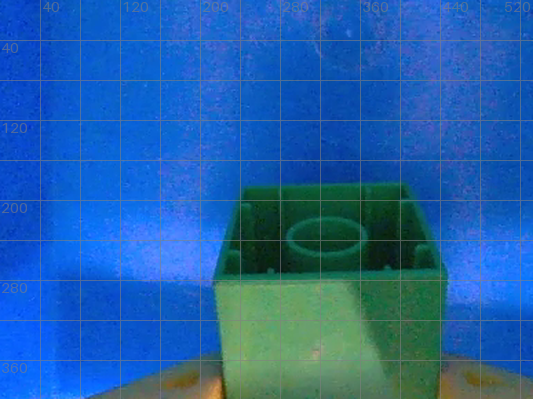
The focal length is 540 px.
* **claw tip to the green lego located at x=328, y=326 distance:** 22 millimeters
